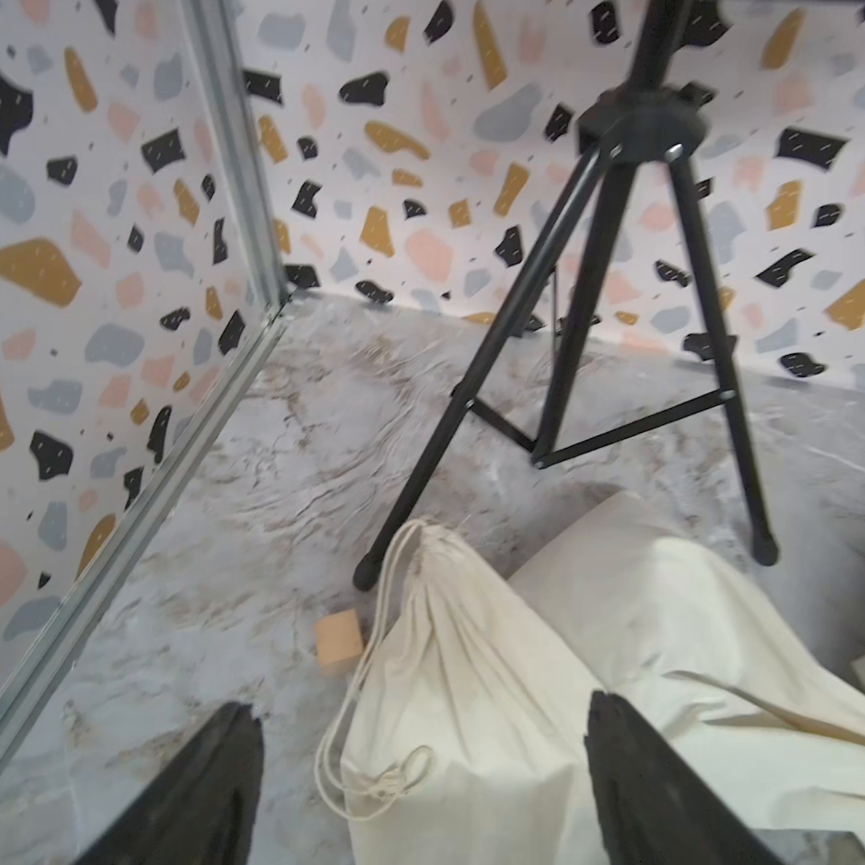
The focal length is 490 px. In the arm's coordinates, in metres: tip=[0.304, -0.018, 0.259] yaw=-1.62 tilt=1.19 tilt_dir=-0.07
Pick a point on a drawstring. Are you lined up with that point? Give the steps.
Drawstring: at (401, 775)
Where the gripper would land if lowered vertically: (404, 834)
Offset right in the picture ~ -0.001 m
Offset up in the picture ~ 0.025 m
Picture right, in the arm's axes = (cos(yaw), sin(yaw)) = (cos(-1.62), sin(-1.62)) = (-0.049, -0.999)
Picture up, in the arm's axes = (-sin(yaw), cos(yaw)) = (0.999, -0.049)
Move = offset right * picture right + offset up * picture up = -0.001 * (-0.049, -0.999) + 0.025 * (0.999, -0.049) = (0.025, 0.000) m
Goal = tip + move = (0.304, -0.018) + (0.025, 0.000) = (0.329, -0.018) m
Distance to move = sqrt(0.025**2 + 0.000**2) = 0.025 m
Lined up (within 0.02 m)? 0.025 >= 0.02, so no
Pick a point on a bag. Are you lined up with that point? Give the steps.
Bag: at (465, 769)
Where the gripper would land if lowered vertically: (404, 834)
Offset right in the picture ~ 0.034 m
Offset up in the picture ~ 0.028 m
Picture right, in the arm's axes = (cos(yaw), sin(yaw)) = (cos(-1.62), sin(-1.62)) = (-0.049, -0.999)
Picture up, in the arm's axes = (-sin(yaw), cos(yaw)) = (0.999, -0.049)
Move = offset right * picture right + offset up * picture up = 0.034 * (-0.049, -0.999) + 0.028 * (0.999, -0.049) = (0.026, -0.035) m
Goal = tip + move = (0.304, -0.018) + (0.026, -0.035) = (0.330, -0.053) m
Distance to move = sqrt(0.026**2 + (-0.035)**2) = 0.044 m
Lined up (within 0.02 m)? 0.044 >= 0.02, so no
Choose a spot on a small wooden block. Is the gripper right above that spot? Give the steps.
Small wooden block: at (339, 629)
Where the gripper would land if lowered vertically: (404, 834)
Offset right in the picture ~ -0.046 m
Offset up in the picture ~ 0.106 m
Picture right, in the arm's axes = (cos(yaw), sin(yaw)) = (cos(-1.62), sin(-1.62)) = (-0.049, -0.999)
Picture up, in the arm's axes = (-sin(yaw), cos(yaw)) = (0.999, -0.049)
Move = offset right * picture right + offset up * picture up = -0.046 * (-0.049, -0.999) + 0.106 * (0.999, -0.049) = (0.108, 0.041) m
Goal = tip + move = (0.304, -0.018) + (0.108, 0.041) = (0.412, 0.023) m
Distance to move = sqrt(0.108**2 + 0.041**2) = 0.116 m
Lined up (within 0.02 m)? 0.116 >= 0.02, so no
